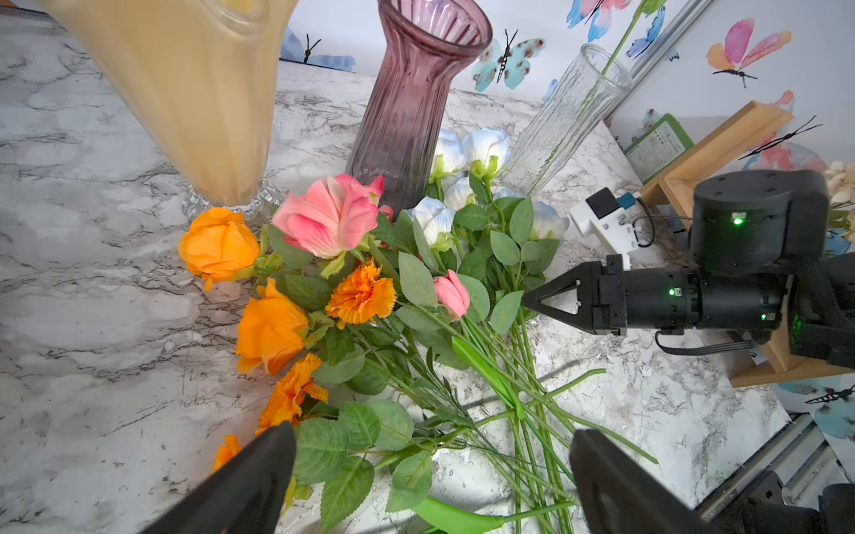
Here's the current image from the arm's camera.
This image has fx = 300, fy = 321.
### Supposing the image were spun a quarter turn four times, would the orange marigold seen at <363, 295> lie to the left or right of the orange rose seen at <217, 249>?
Right.

### Turn this photo 90° to the right: does the orange rose seen at <217, 249> end up above or below the purple vase?
Above.

### Which word, left or right, makes 'the orange marigold is not to the ___ of the gripper' true from the camera's view?
Right.

